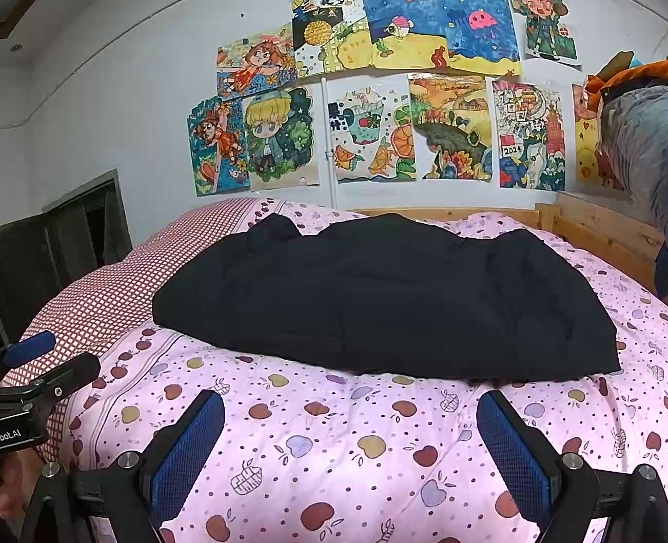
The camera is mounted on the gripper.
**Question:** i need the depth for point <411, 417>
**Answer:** 21.6 cm

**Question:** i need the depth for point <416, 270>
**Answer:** 30.5 cm

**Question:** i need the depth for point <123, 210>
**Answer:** 125.9 cm

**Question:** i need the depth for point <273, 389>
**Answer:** 26.0 cm

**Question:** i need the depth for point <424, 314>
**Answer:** 26.6 cm

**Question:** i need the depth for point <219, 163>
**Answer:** 109.0 cm

